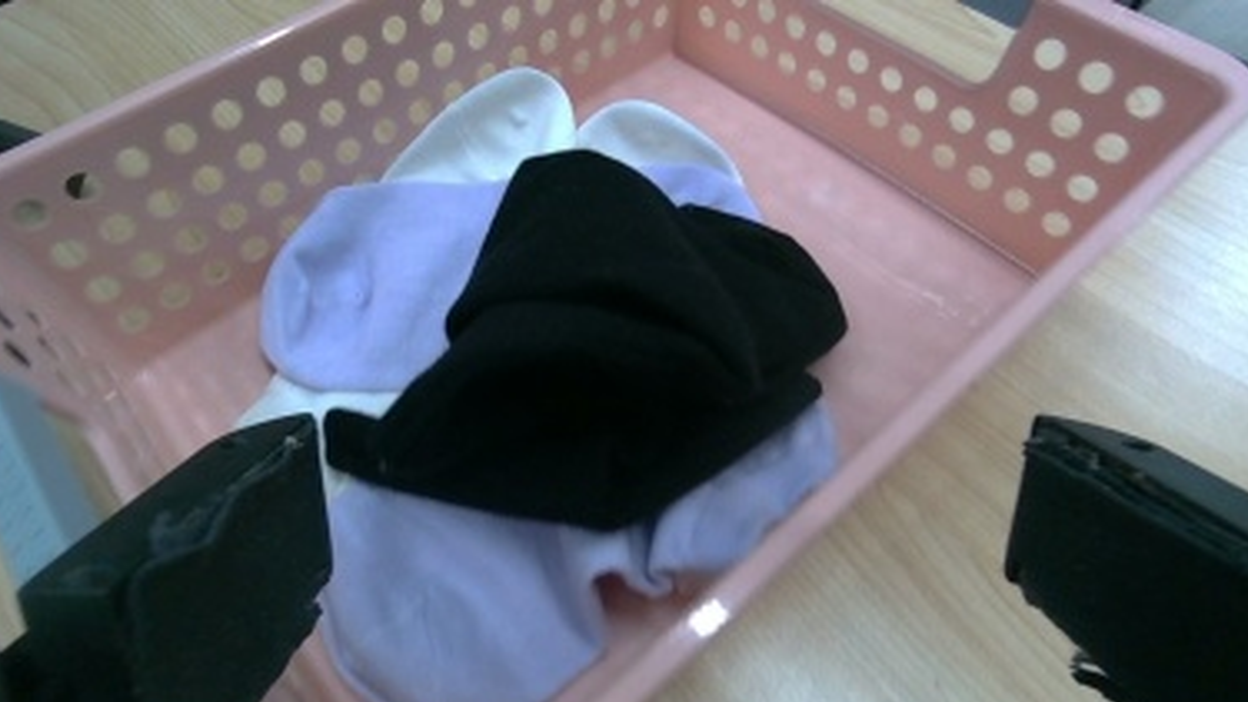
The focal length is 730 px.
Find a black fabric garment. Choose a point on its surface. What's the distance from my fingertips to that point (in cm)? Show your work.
Where the fingertips would meet: pixel (658, 440), depth ≈ 11.2 cm
Black fabric garment: pixel (643, 317), depth ≈ 16.9 cm
Ahead = object depth - fingertip depth = 16.9 - 11.2 = 5.7 cm
Right of the fingertips ≈ 0.1 cm
Down from the fingertips ≈ -2.5 cm
Distance = sqrt(ahead^2 + right^2 + down^2) = sqrt(5.7^2 + 0.1^2 + (-2.5)^2) = 6.2 cm
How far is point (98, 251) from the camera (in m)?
0.218
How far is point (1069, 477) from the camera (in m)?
0.076
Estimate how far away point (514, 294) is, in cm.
17.9
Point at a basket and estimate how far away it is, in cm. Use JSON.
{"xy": [956, 187], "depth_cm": 26.2}
